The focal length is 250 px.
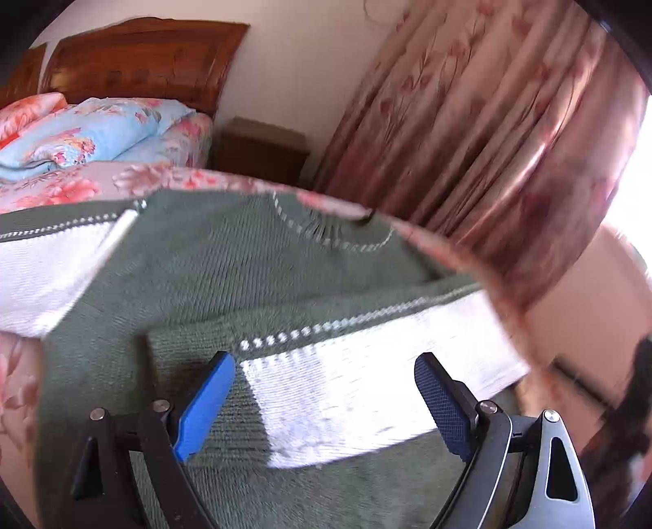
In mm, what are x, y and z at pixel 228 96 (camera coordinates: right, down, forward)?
(-540, -1068, 1053)

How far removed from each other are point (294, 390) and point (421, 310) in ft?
0.465

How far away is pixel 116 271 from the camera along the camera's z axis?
0.120 meters

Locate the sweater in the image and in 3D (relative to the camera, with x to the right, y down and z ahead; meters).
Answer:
(253, 261), at (-0.054, -0.017, 0.185)

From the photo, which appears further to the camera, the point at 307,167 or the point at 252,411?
the point at 307,167

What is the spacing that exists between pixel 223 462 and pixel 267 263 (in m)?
0.142

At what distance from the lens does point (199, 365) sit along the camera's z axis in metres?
0.115

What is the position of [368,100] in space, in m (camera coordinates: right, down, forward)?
(0.214, -0.881, 0.953)

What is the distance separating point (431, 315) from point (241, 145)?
1170 mm

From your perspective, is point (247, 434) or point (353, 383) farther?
point (353, 383)

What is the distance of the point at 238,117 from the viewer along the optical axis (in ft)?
3.836

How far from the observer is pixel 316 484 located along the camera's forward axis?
9.9cm

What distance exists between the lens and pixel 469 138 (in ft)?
1.487

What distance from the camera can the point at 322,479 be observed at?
0.334ft

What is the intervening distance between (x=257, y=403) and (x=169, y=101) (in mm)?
1361

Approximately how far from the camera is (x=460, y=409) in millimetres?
69

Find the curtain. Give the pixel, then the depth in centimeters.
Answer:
[489, 134], 39.5 centimeters

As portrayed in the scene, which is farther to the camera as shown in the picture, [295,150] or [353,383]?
[295,150]

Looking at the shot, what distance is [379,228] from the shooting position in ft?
0.958
